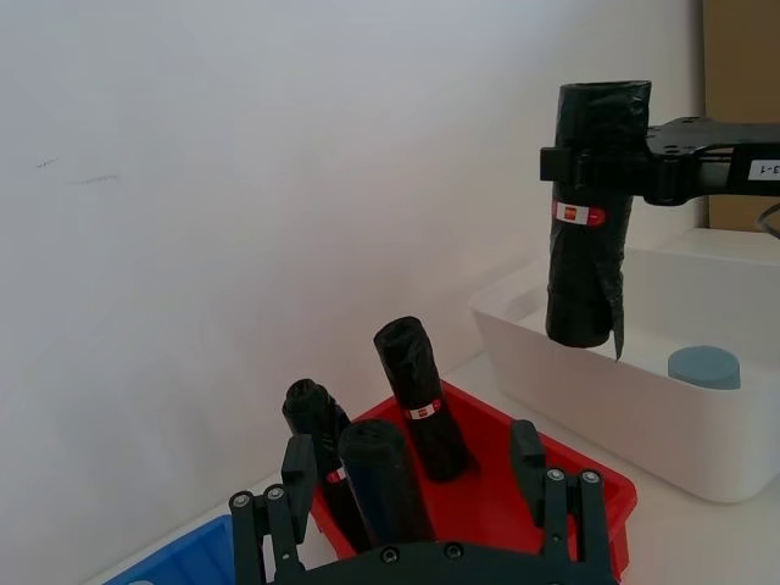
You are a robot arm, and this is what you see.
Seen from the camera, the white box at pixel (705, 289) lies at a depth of 0.483 metres.
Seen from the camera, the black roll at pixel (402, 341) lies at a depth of 0.395 metres.
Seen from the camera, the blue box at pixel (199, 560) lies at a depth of 0.385 metres.
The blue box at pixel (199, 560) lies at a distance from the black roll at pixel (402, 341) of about 0.241 metres.
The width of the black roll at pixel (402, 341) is 0.039 metres.
